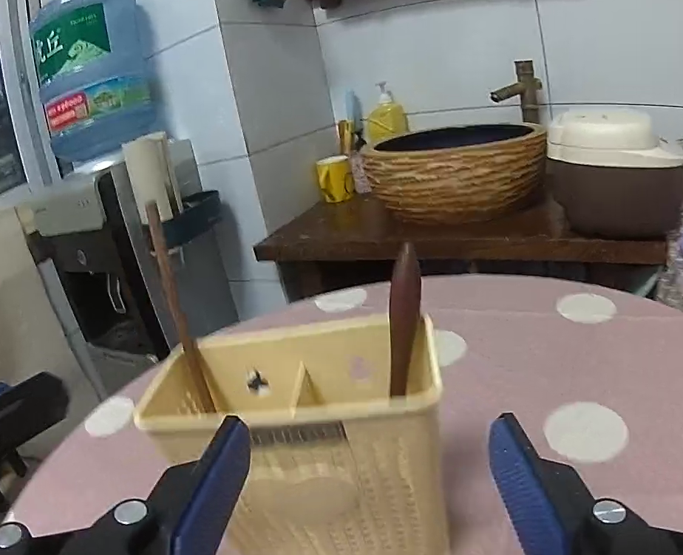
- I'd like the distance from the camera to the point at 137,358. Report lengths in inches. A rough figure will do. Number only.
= 37
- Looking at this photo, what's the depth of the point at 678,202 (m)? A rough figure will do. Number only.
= 0.56
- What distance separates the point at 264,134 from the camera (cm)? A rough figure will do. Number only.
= 98
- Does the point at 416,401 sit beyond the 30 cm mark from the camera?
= no
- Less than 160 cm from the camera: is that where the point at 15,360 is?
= yes
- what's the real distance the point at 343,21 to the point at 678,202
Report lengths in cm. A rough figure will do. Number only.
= 95
